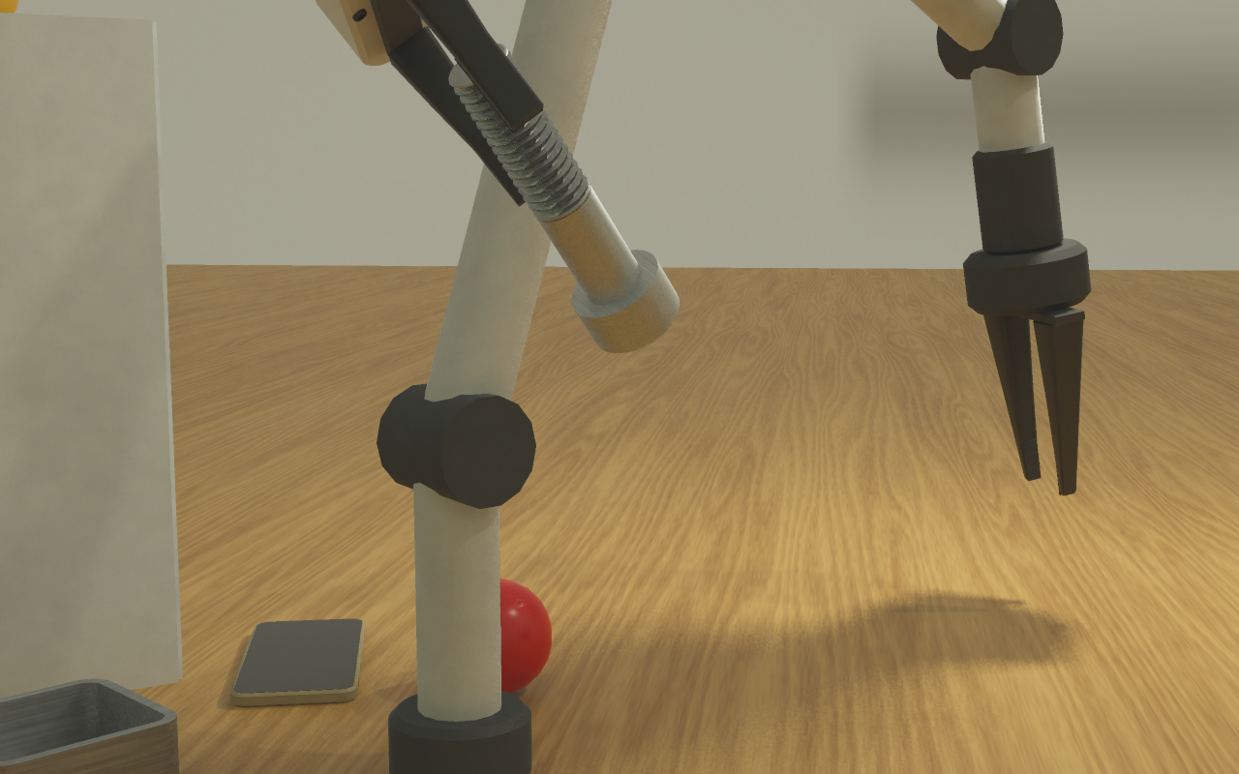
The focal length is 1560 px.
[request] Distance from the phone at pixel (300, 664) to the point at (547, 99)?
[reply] 0.38 meters.
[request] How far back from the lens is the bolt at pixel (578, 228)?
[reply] 0.47 meters.
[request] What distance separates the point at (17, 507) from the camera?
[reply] 0.84 meters.
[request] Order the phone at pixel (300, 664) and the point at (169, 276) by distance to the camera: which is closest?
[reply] The phone at pixel (300, 664).
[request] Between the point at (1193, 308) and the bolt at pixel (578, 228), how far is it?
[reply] 3.26 meters.
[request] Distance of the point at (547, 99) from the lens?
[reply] 0.73 meters.
